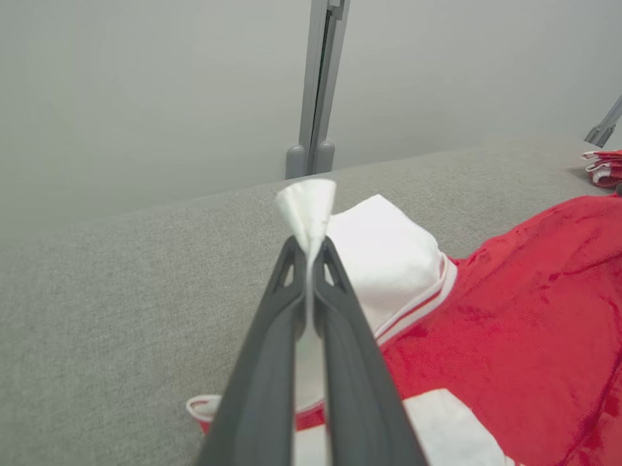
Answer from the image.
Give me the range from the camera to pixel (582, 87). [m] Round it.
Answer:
The depth is 0.87 metres.
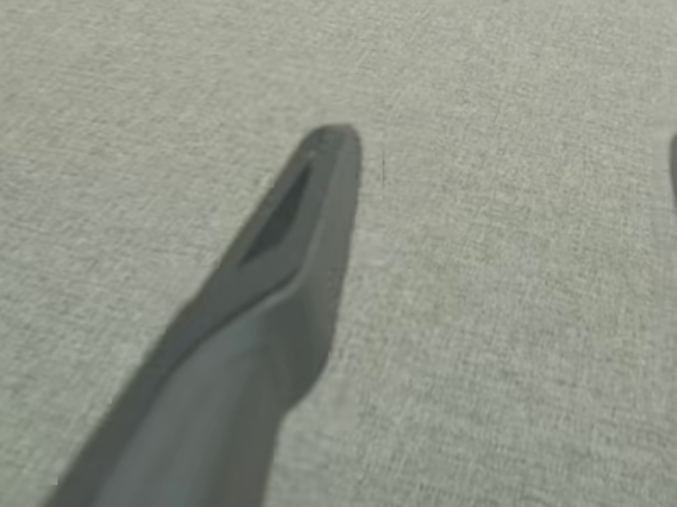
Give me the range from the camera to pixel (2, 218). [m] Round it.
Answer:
The depth is 0.24 metres.
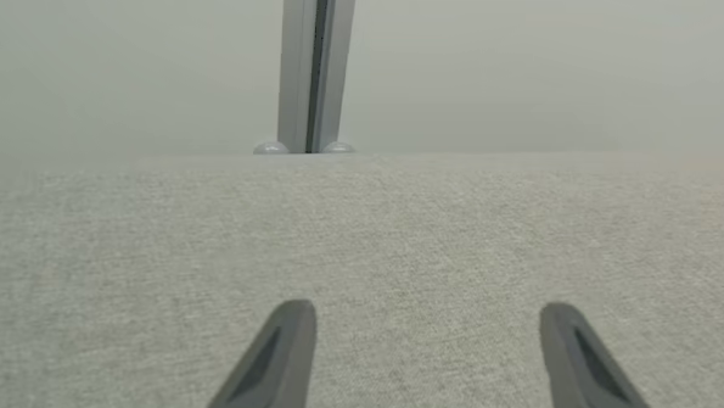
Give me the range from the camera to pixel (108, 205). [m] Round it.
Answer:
The depth is 0.25 metres.
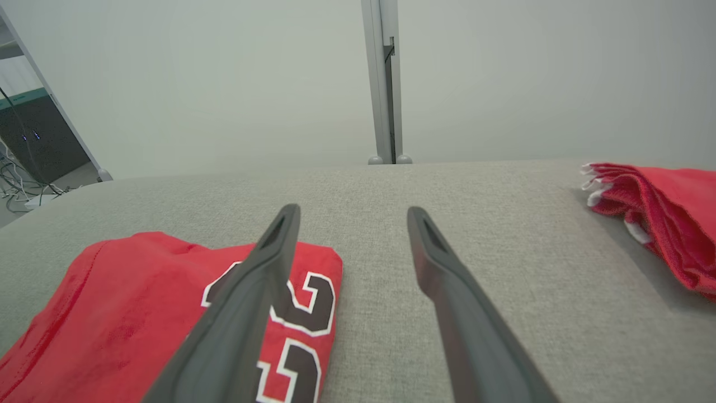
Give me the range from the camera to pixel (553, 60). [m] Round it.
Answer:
The depth is 0.51 metres.
